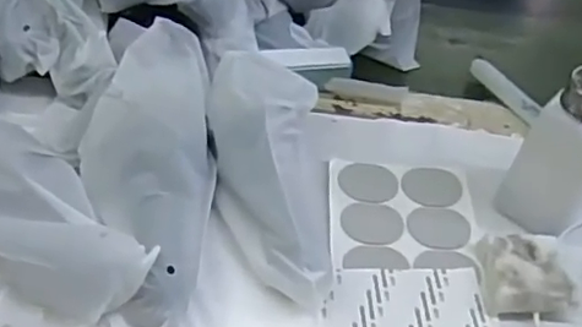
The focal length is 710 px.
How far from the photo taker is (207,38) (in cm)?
60.1

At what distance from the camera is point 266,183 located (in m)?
0.480

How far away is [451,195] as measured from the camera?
0.561m

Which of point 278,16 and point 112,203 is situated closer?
point 112,203

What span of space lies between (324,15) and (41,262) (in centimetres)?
35.8

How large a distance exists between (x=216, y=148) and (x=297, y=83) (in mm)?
92

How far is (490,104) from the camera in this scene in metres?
0.652

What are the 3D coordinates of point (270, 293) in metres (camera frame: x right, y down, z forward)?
(-0.014, 0.085, 0.470)

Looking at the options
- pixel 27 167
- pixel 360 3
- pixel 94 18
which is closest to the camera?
pixel 27 167

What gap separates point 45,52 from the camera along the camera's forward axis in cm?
57.6

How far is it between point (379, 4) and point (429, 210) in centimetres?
21.5

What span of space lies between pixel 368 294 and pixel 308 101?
16.6 centimetres

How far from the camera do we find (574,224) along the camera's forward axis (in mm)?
554

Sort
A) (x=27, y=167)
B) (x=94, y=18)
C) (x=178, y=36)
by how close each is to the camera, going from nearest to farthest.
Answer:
(x=27, y=167), (x=178, y=36), (x=94, y=18)

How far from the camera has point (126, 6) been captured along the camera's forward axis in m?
0.581

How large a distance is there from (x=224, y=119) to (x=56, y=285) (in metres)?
0.161

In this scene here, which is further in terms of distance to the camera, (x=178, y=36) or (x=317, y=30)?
(x=317, y=30)

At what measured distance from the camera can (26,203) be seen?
1.444 feet

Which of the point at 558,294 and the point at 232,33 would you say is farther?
the point at 232,33

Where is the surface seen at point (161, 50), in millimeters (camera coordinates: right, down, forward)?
(-96, -83, 525)

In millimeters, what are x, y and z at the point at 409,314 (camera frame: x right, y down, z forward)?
(79, 100, 479)

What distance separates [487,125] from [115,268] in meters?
0.363

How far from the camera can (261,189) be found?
48.1 centimetres
